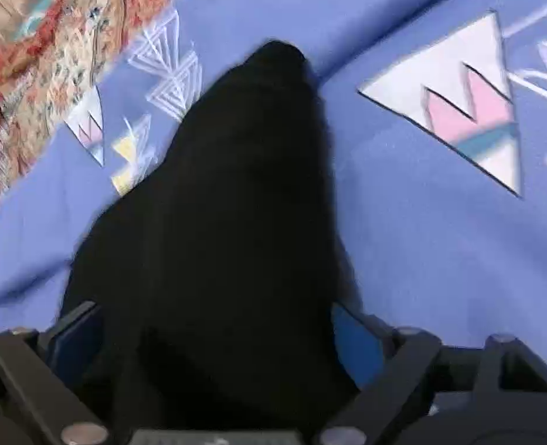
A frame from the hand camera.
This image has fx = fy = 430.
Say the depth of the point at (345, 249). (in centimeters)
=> Looks like 20.7 cm.
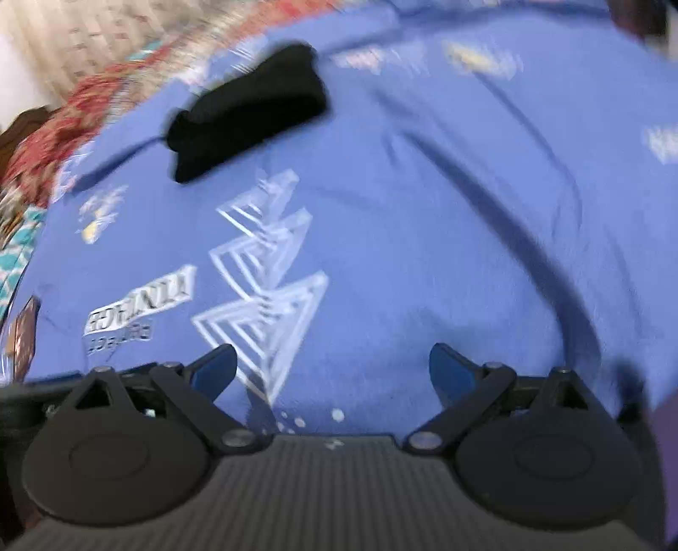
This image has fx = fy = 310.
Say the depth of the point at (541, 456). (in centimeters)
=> Looks like 4.3 cm.
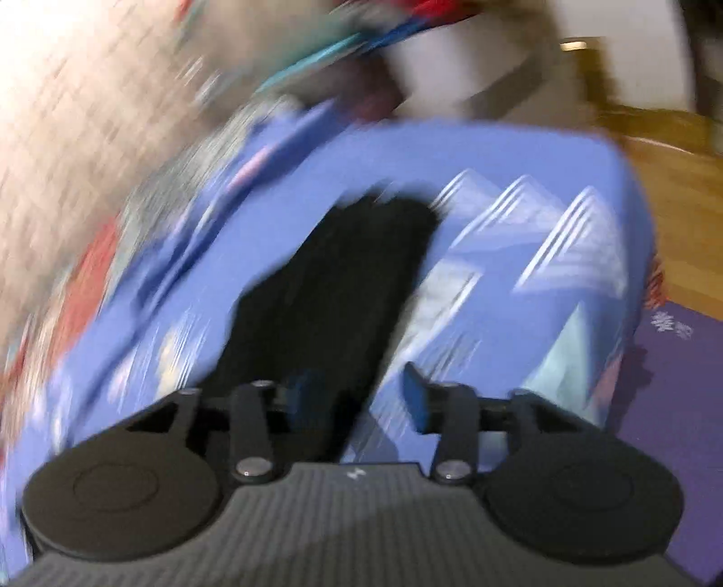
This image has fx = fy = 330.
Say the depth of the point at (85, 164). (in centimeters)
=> Looks like 92.2 cm.
